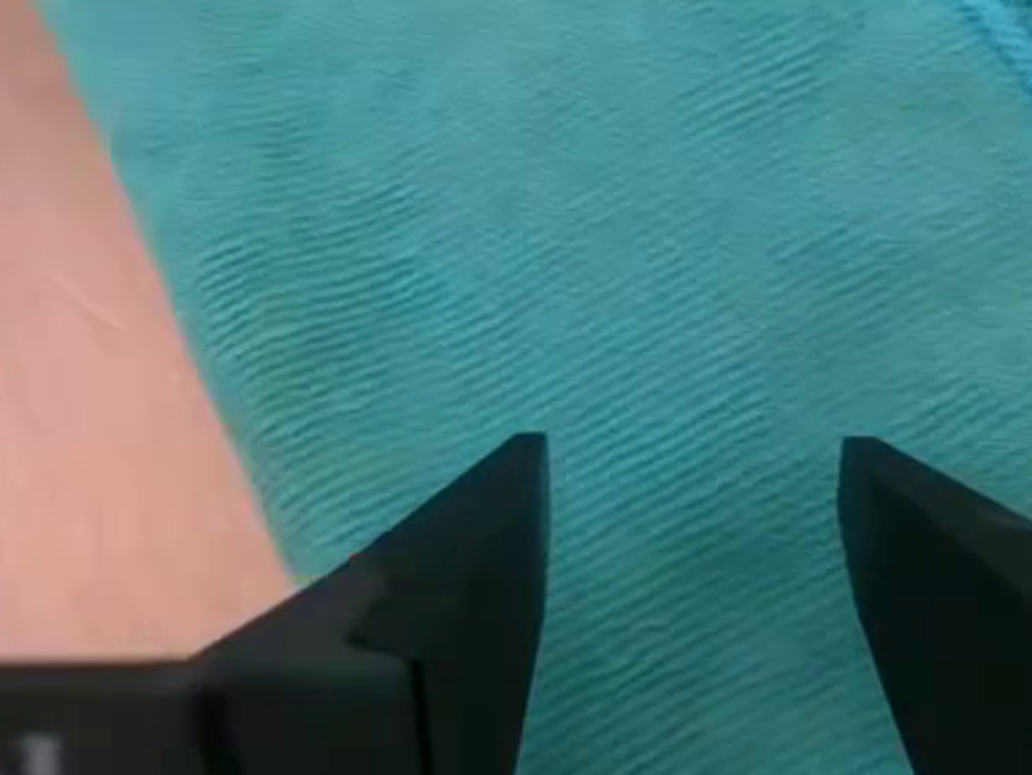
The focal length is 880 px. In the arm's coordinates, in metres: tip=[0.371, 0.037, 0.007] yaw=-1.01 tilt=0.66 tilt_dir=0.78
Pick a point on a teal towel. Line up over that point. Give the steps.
Teal towel: at (689, 150)
Spot straight below the gripper: (722, 485)
Offset right in the picture ~ -0.004 m
Offset up in the picture ~ 0.050 m
Picture right, in the arm's axes = (cos(yaw), sin(yaw)) = (cos(-1.01), sin(-1.01)) = (0.532, -0.847)
Picture up, in the arm's axes = (-sin(yaw), cos(yaw)) = (0.847, 0.532)
Move = offset right * picture right + offset up * picture up = -0.004 * (0.532, -0.847) + 0.050 * (0.847, 0.532) = (0.040, 0.030) m
New position = tip + move = (0.371, 0.037) + (0.040, 0.030) = (0.411, 0.067) m
Distance to move = sqrt(0.040**2 + 0.030**2) = 0.050 m
Lined up before moving (within 0.02 m)? 0.050 >= 0.02, so no
